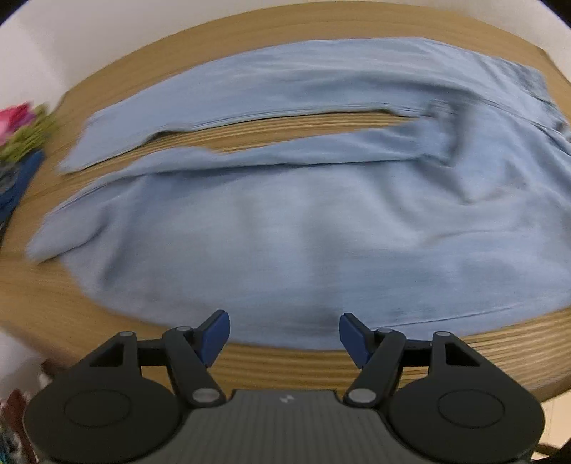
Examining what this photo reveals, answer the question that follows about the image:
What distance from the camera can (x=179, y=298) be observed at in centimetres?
19.2

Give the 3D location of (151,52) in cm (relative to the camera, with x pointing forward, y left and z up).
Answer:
(50.3, 36.6, 50.7)

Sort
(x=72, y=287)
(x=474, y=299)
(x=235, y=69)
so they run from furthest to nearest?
(x=235, y=69), (x=72, y=287), (x=474, y=299)

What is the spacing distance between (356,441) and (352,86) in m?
0.31

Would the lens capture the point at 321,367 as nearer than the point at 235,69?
Yes

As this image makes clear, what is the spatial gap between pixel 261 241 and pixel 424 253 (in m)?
0.12

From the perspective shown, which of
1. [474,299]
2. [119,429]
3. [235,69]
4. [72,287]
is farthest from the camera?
[235,69]

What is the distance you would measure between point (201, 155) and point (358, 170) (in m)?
0.14

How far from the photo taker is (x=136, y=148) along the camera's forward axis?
299 millimetres

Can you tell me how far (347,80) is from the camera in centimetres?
25.8

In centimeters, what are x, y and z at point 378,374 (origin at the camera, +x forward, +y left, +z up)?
(6.5, -2.5, -3.8)

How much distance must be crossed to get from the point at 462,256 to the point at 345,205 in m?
0.10

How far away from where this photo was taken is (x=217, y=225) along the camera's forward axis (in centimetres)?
20.9

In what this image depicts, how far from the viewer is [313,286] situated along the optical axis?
176mm

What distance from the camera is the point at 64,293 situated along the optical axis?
0.722 ft

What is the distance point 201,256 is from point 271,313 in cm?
7.3

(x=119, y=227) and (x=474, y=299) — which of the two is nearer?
(x=474, y=299)

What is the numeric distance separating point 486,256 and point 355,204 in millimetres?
112

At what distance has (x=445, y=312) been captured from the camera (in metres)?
0.15

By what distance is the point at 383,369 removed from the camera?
6.7 cm

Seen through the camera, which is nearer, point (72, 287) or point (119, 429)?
point (119, 429)

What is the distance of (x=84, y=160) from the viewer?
1.070 feet

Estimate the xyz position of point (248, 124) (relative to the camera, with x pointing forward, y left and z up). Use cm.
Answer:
(26.8, 4.3, 12.8)
